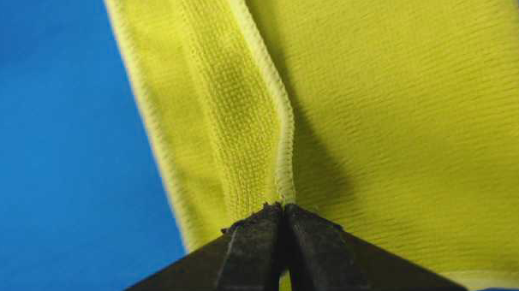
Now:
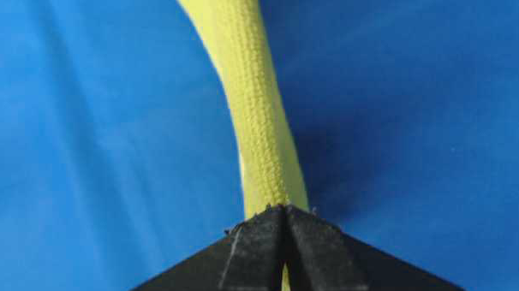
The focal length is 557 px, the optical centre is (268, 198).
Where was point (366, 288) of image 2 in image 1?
on the gripper
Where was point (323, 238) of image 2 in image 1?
on the gripper
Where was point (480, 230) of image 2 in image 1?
out of view
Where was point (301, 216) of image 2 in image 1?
on the gripper
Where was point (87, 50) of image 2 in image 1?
out of view
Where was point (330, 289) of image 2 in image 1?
on the gripper
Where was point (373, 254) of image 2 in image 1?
on the gripper
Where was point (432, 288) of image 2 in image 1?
on the gripper
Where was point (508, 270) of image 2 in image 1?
out of view
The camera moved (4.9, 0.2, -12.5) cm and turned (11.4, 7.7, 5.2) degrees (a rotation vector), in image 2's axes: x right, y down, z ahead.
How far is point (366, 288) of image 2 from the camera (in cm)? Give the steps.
In image 1: it moves with the camera, so can't triangulate
Depth by eye: about 8.9 cm
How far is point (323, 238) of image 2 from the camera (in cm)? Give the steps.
In image 1: it moves with the camera, so can't triangulate
Depth by eye: about 12.0 cm
